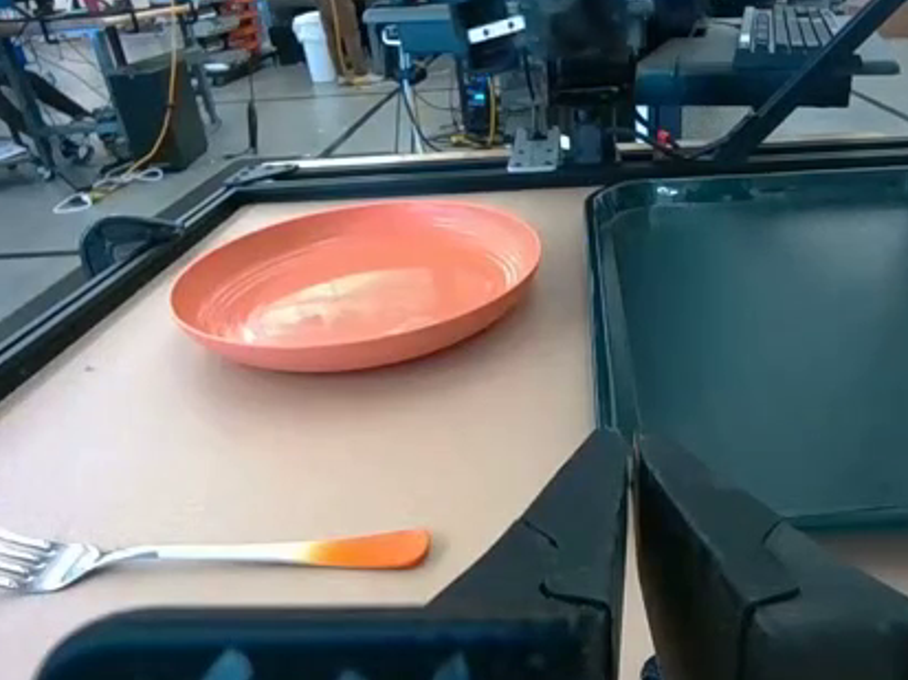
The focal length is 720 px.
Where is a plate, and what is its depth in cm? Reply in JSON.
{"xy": [352, 287], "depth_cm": 50.9}
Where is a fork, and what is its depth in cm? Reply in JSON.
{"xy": [31, 566], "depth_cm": 30.1}
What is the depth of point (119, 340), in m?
0.468
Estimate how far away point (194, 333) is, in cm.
40.4
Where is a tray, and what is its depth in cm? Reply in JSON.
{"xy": [887, 340], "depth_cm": 41.8}
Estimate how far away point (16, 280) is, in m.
2.723
